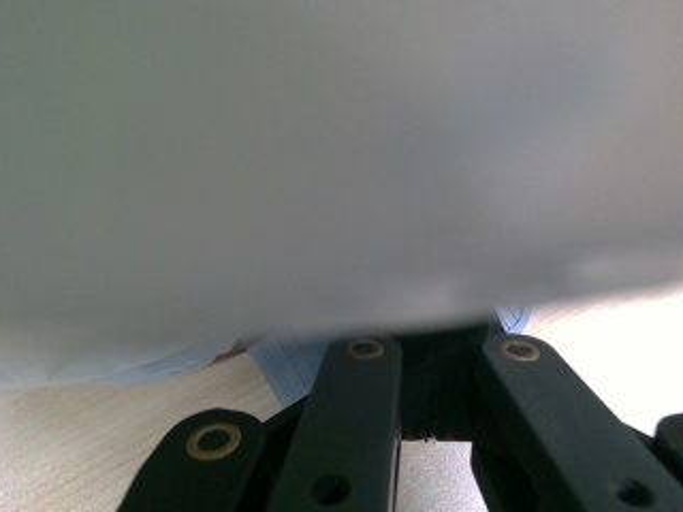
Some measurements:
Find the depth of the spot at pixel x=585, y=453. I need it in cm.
5.0 centimeters.

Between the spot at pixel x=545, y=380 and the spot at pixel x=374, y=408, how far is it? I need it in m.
Roughly 0.025 meters.

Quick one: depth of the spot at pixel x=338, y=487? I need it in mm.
I'd estimate 51 millimeters.

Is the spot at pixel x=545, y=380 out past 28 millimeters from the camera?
Yes

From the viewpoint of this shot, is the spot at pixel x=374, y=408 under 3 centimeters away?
No

